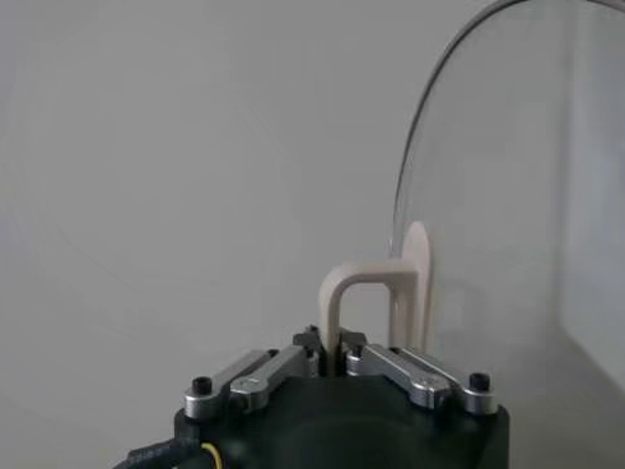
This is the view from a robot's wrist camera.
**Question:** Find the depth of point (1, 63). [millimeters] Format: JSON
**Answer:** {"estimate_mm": 617}

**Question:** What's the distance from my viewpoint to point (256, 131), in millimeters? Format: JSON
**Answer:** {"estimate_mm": 602}

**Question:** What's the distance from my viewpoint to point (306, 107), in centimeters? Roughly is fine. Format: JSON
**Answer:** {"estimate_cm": 59}

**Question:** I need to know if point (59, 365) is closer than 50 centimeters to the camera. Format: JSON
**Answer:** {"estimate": false}

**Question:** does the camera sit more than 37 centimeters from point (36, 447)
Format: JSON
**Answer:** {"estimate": true}

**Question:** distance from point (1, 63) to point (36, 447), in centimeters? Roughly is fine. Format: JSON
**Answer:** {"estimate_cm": 71}

